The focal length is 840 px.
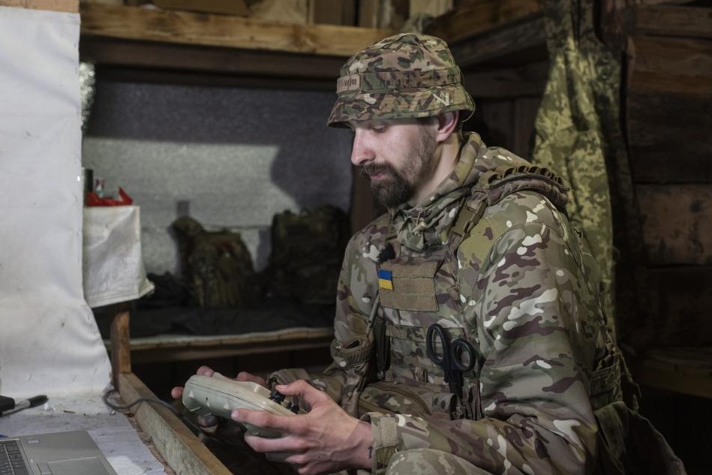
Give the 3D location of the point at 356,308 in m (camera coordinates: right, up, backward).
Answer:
(0.00, -0.22, -2.65)

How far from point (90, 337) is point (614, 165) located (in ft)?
6.98

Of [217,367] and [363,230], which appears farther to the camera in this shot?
[217,367]

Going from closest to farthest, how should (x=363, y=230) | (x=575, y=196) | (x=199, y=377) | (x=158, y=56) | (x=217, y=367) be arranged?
(x=199, y=377), (x=363, y=230), (x=575, y=196), (x=158, y=56), (x=217, y=367)

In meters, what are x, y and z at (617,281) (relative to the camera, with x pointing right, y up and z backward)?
(1.09, -0.18, -3.47)

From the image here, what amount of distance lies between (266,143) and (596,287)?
12.9 ft

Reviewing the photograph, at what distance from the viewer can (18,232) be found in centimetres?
269

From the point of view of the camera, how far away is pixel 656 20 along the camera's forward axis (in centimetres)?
339

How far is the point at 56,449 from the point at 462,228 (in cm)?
114

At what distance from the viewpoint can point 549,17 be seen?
3.54 metres

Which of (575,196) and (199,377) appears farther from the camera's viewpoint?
(575,196)

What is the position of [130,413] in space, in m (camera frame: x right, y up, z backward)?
(-0.67, -0.52, -2.53)

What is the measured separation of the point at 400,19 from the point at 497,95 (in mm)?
771

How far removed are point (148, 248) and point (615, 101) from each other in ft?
10.8

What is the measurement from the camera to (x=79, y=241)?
2.76 m

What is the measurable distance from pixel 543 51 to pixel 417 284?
275 centimetres

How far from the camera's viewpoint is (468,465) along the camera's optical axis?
180cm

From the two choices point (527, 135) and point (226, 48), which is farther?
point (527, 135)

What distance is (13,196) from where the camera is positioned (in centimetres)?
268

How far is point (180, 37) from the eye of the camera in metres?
4.38

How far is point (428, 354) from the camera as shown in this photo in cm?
232

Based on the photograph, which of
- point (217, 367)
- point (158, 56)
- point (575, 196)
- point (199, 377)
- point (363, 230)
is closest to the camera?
point (199, 377)

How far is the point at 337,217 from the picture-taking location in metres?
5.73
